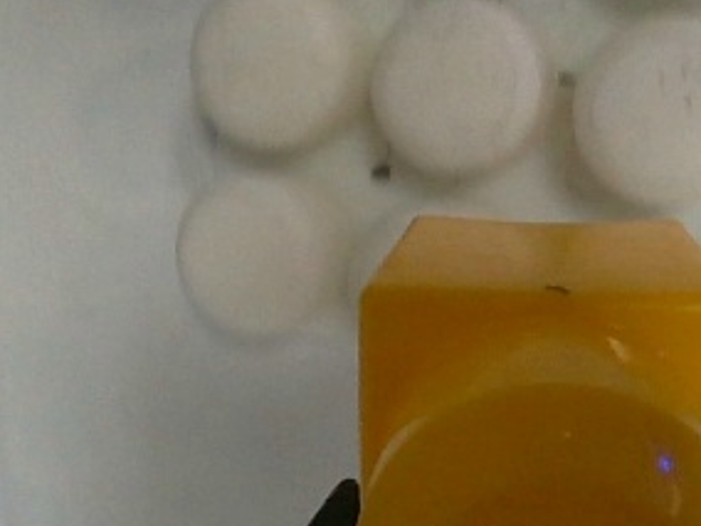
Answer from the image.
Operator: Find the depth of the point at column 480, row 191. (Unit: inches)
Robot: I'd estimate 6.4in.
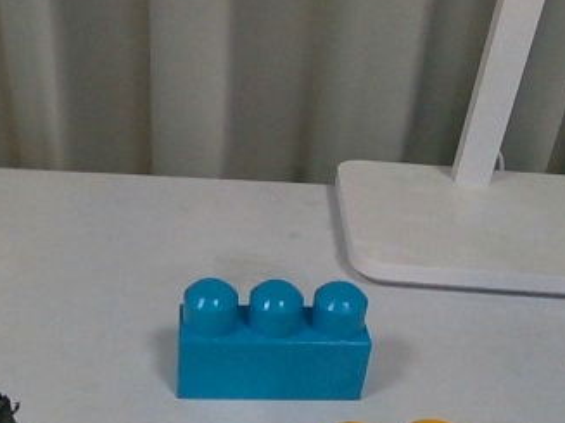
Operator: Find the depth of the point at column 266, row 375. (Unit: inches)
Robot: I'd estimate 13.4in.
